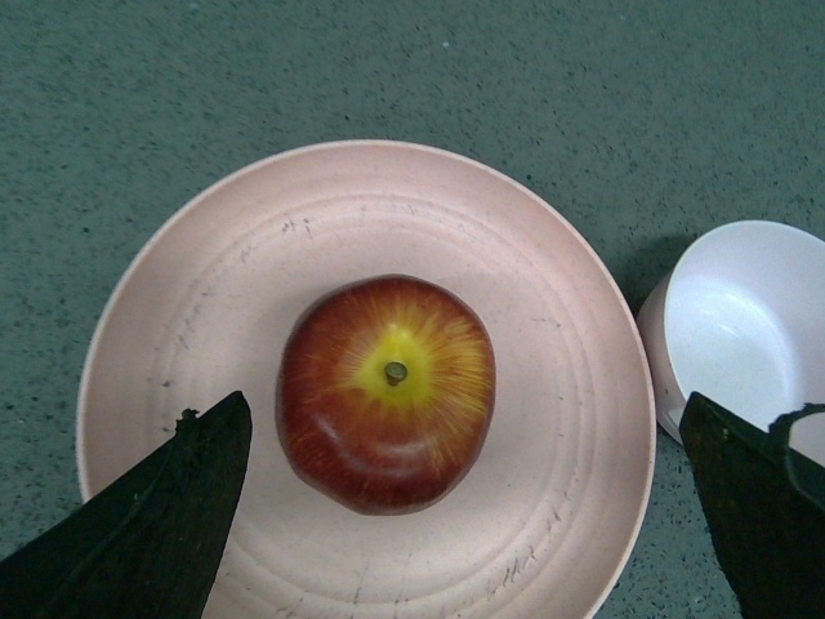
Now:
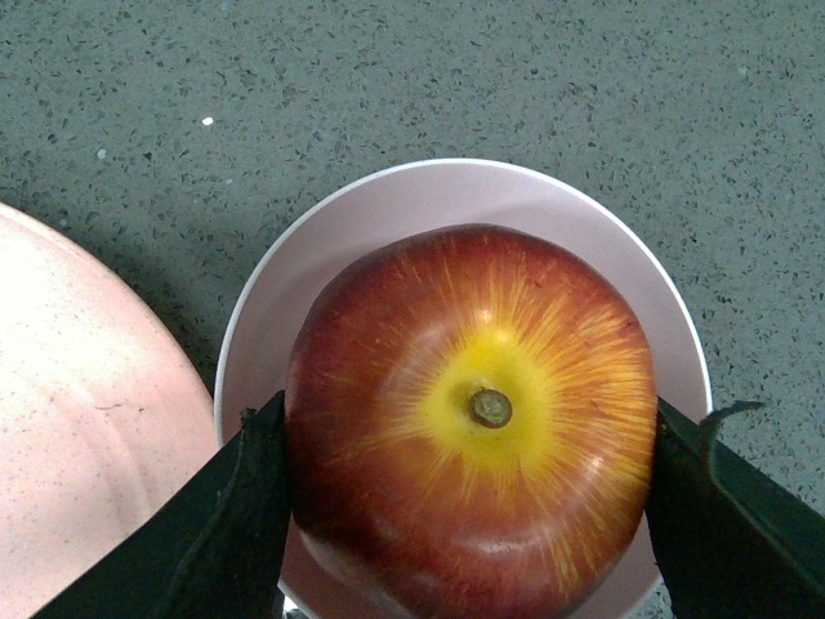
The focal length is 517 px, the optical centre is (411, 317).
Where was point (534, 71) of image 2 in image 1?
[773, 182]
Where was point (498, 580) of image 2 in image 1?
moved
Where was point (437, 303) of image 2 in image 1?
moved
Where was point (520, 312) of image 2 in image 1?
moved
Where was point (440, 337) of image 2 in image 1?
moved
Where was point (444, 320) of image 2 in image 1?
moved
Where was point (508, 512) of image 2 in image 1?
moved
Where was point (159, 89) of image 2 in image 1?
[562, 149]
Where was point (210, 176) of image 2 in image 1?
[591, 205]
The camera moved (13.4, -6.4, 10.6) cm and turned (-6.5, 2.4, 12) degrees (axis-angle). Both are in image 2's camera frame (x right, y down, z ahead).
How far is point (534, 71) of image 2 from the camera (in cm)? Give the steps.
Same point in image 1: (773, 182)
Lens distortion: small
With the camera's turn undone = (773, 182) rotated by (6.5, -2.4, -12) degrees = (715, 50)
Shift in x = 715 - 534 = 181 px
Pixels from centre = 715 - 411 = 304 px
Depth = (focal length × move right - pixels from centre × move ahead) / shift = (517 × 13.4 - 304 × 10.6) / 181 = (6927.8 - 3222.4) / 181 = 3705.4 / 181 = 20.5 cm
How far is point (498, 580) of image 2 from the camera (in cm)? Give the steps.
Same point in image 1: it moved, so can't triangulate
Estimated depth ≈ 7.3 cm
